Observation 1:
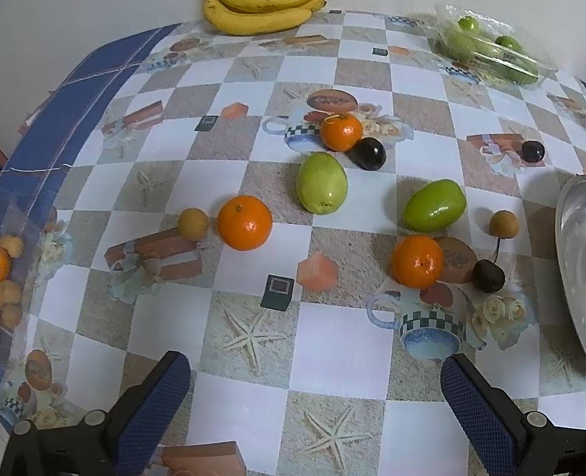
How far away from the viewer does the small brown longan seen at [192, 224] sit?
Seen from the camera, the small brown longan seen at [192, 224] lies at a depth of 8.9 inches.
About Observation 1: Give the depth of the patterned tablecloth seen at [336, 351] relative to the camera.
Judging by eye, the patterned tablecloth seen at [336, 351] is 7.6 inches from the camera.
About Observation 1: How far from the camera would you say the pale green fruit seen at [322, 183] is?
From the lens, the pale green fruit seen at [322, 183] is about 8.4 inches away.
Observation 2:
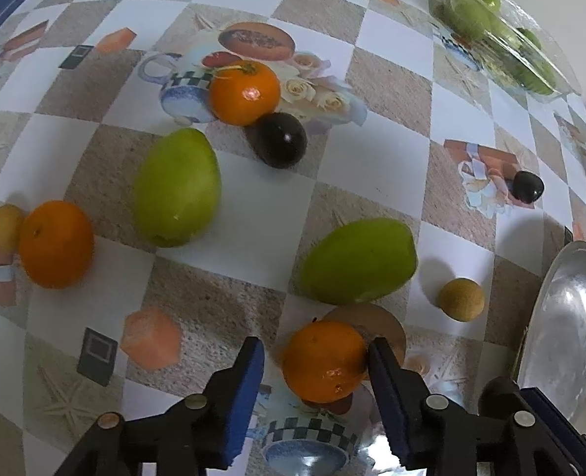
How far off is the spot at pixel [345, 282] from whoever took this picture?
The spot at pixel [345, 282] lies at roughly 4.9 inches from the camera.
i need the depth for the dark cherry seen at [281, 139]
The dark cherry seen at [281, 139] has a depth from the camera of 5.4 inches.
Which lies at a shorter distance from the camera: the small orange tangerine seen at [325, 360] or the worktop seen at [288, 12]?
Comparing the small orange tangerine seen at [325, 360] with the worktop seen at [288, 12], the nearer to the camera is the small orange tangerine.
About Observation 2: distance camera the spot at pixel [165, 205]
The camera is separated from the spot at pixel [165, 205] by 4.3 inches.
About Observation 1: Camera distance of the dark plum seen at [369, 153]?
Seen from the camera, the dark plum seen at [369, 153] lies at a depth of 9.5 inches.
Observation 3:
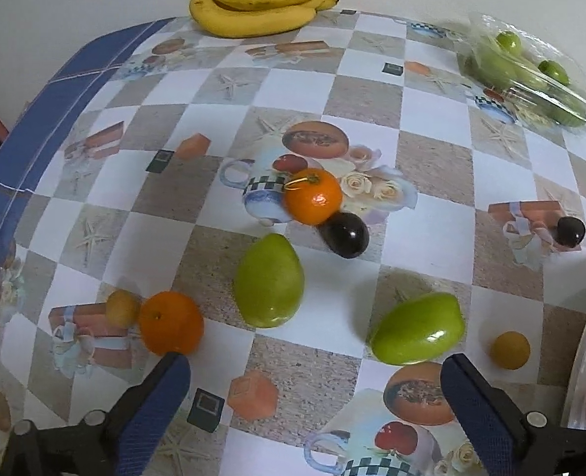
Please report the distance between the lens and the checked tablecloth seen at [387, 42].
The distance from the camera to the checked tablecloth seen at [387, 42] comes out to 11.8 inches.
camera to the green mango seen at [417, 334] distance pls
Along the camera's viewing axis, the green mango seen at [417, 334] is 5.5 inches out.
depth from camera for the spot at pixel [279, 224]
The camera sees the spot at pixel [279, 224] at a depth of 8.2 inches.
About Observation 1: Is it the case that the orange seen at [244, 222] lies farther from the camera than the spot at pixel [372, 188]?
No.
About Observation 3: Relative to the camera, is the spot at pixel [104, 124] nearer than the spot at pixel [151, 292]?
No.
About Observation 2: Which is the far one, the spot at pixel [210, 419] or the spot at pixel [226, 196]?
Depth comparison of the spot at pixel [210, 419] and the spot at pixel [226, 196]: the farther is the spot at pixel [226, 196].
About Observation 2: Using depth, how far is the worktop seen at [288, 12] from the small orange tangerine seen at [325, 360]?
The 3D distance between the worktop seen at [288, 12] and the small orange tangerine seen at [325, 360] comes to 9.3 inches.
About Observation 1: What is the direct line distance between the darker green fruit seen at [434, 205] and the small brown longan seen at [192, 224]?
The distance from the darker green fruit seen at [434, 205] to the small brown longan seen at [192, 224] is 7.2 inches.
